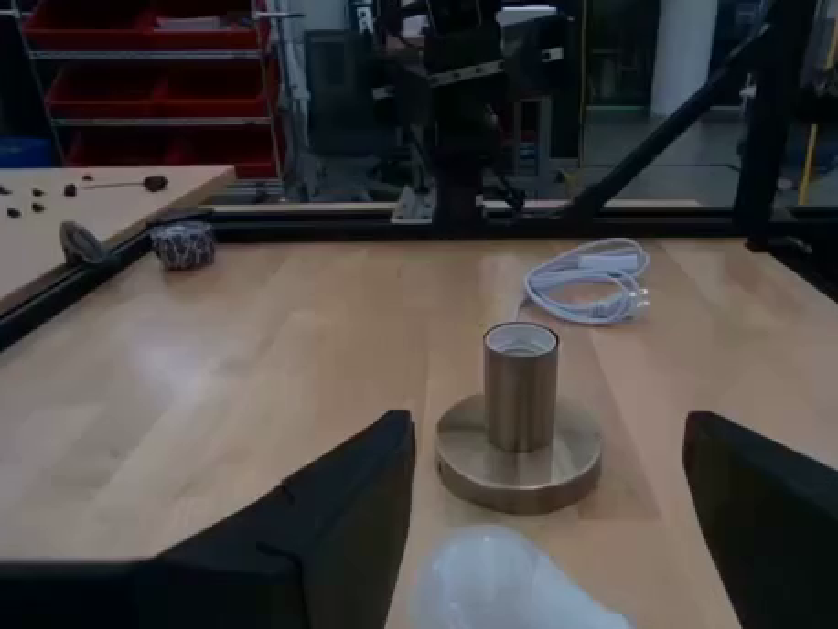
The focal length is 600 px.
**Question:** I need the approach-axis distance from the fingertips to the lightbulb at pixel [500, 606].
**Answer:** 7.3 cm.

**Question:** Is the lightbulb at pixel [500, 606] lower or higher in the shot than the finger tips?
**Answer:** Lower.

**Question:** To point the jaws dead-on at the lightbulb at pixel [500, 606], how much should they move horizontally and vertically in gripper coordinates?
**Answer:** Left 0.8 cm / down 11.2 cm.

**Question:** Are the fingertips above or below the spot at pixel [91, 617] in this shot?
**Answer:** Above.

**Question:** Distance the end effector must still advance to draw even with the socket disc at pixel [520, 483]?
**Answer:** 16.9 cm.

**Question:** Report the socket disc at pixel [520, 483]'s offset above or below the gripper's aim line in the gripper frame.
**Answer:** Down 12.4 cm.

